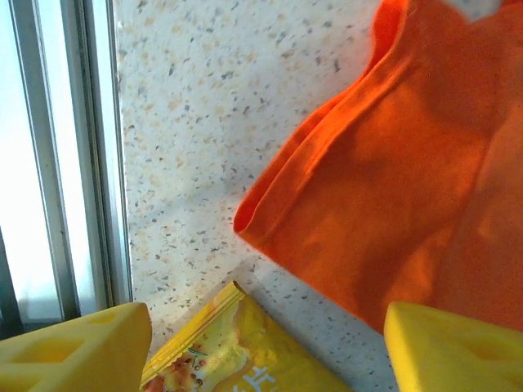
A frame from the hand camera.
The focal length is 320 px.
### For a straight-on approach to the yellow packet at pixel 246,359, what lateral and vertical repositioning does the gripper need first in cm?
left 1.0, then down 8.1

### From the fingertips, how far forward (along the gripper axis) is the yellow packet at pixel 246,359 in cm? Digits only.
4.7

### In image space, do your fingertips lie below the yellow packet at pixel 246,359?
no

